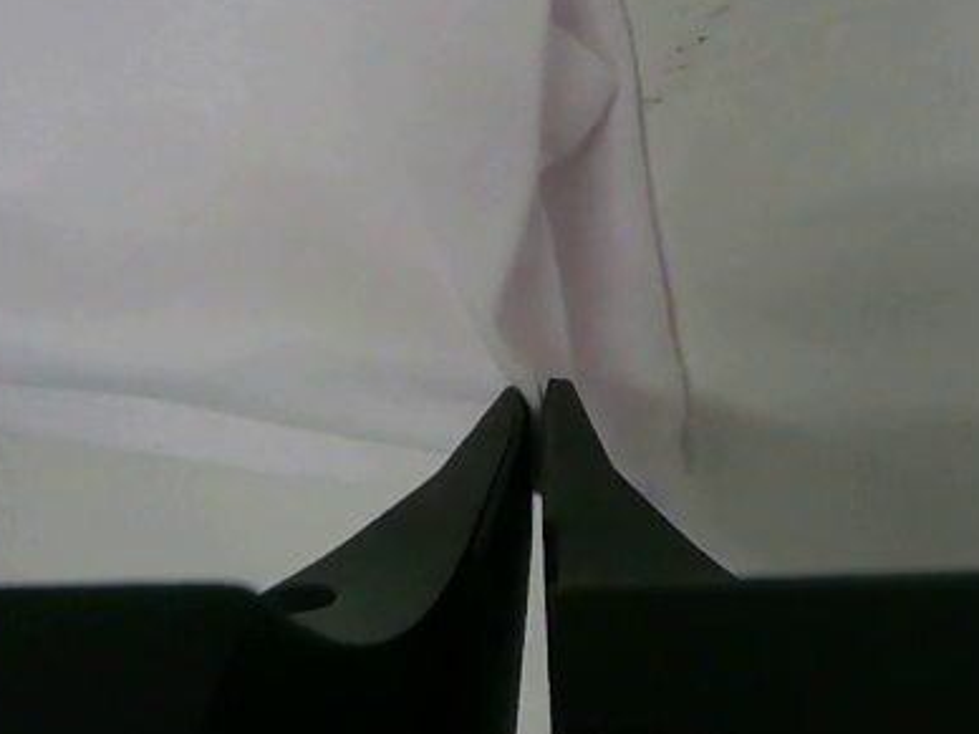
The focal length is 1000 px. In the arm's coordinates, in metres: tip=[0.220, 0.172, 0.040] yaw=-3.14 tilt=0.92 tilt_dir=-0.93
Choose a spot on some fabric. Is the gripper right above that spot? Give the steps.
Fabric: pixel (205, 129)
Spot straight below the gripper: (625, 372)
Offset right in the picture ~ -0.112 m
Offset up in the picture ~ 0.040 m
Picture right, in the arm's axes = (cos(yaw), sin(yaw)) = (cos(-3.14), sin(-3.14)) = (-1.000, -0.002)
Picture up, in the arm's axes = (-sin(yaw), cos(yaw)) = (0.002, -1.000)
Move = offset right * picture right + offset up * picture up = -0.112 * (-1.000, -0.002) + 0.040 * (0.002, -1.000) = (0.112, -0.040) m
Target = tip + move = (0.220, 0.172) + (0.112, -0.040) = (0.332, 0.132) m
Length of the move = sqrt(0.112**2 + (-0.040)**2) = 0.119 m
Lined up (within 0.02 m)? 0.119 >= 0.02, so no
